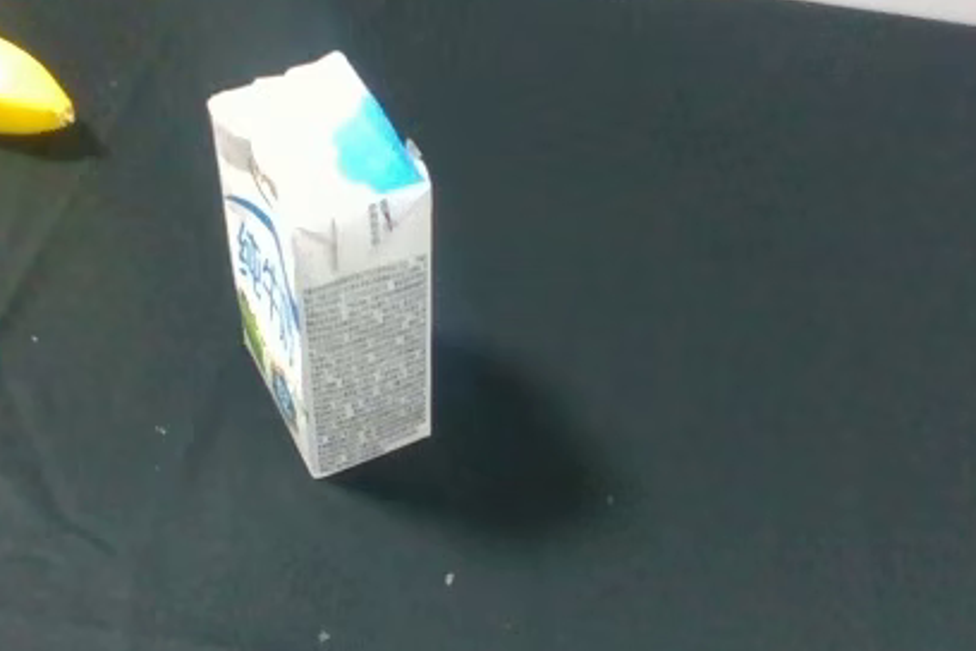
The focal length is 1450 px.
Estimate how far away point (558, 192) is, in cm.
55.7
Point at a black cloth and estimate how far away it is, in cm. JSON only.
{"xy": [836, 647], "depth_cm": 44.3}
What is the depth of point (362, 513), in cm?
46.1
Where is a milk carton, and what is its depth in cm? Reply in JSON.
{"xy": [321, 262], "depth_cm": 38.7}
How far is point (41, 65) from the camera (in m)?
0.583
